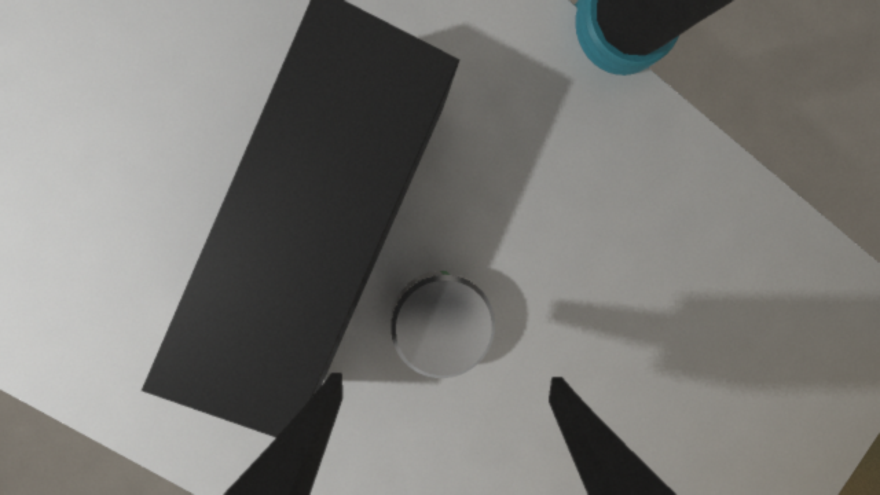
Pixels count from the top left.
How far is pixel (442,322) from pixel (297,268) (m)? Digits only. 0.121
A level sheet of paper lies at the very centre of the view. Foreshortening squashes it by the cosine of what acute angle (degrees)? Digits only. 7
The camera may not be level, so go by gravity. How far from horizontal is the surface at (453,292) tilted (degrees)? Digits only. 0
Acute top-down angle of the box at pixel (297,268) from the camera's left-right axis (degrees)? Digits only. 66
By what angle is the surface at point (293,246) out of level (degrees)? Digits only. 0
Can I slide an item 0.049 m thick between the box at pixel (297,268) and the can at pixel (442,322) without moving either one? No.
